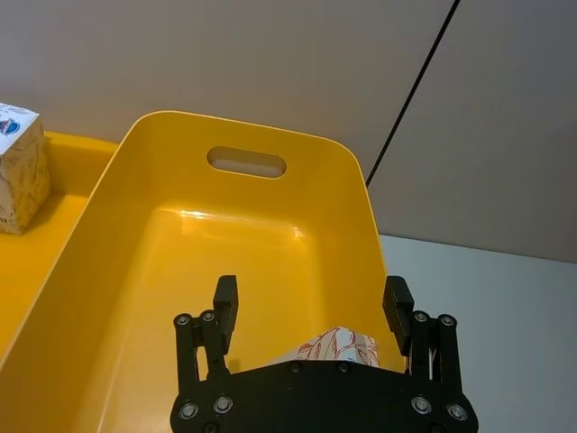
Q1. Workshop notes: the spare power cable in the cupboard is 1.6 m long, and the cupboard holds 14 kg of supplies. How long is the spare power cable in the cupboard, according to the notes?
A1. The spare power cable is 1.6 m long.

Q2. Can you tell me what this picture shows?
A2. A black two-fingered gripper is held over a yellow bin with a white-and-reddish patterned item in it, while a box-like carton sits in another yellow container to the left.

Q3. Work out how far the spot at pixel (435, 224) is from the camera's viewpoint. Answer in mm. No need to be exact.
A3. The spot at pixel (435, 224) has a depth from the camera of 427 mm.

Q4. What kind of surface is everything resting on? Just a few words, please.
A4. A plain, pale, flat surface

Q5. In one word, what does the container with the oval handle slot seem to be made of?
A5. Plastic

